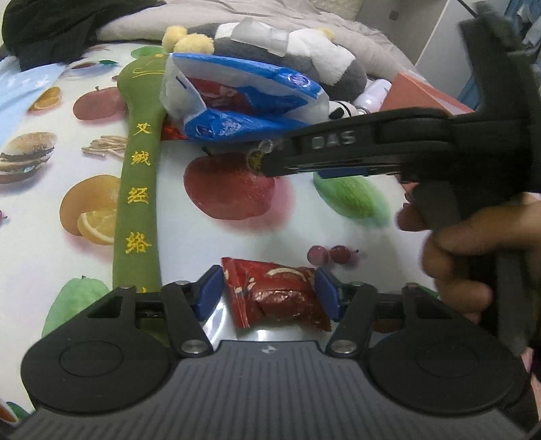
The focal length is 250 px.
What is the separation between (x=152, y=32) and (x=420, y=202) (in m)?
0.582

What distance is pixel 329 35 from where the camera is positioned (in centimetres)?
31.7

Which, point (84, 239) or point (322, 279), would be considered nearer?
point (322, 279)

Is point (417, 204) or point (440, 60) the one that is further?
point (440, 60)

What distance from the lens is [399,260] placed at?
21.9 centimetres

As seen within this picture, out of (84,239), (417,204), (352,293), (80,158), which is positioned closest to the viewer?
(352,293)

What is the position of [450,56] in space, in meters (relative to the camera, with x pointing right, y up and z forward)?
(1.511, 1.307, 1.390)

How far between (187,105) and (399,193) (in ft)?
0.859

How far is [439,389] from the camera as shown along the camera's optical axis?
0.120 feet

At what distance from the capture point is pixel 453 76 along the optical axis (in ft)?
5.143

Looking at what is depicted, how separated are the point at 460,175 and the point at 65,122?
37.7 centimetres

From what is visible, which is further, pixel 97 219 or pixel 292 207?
pixel 292 207

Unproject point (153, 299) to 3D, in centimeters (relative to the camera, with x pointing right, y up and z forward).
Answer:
(-4.5, -3.4, 8.7)

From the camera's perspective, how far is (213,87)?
0.192m

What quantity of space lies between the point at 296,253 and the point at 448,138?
14.1 cm

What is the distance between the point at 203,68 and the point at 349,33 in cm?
62.4

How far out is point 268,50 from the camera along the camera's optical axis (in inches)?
9.44

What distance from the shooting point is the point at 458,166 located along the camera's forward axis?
0.310ft

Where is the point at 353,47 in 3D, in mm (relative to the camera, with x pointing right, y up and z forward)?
(222, 439, 545)

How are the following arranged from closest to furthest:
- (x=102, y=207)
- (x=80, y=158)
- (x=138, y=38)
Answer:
1. (x=102, y=207)
2. (x=80, y=158)
3. (x=138, y=38)

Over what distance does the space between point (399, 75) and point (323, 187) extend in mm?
206

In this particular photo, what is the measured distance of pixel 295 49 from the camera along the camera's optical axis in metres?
0.280

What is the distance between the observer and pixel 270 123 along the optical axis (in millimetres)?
220
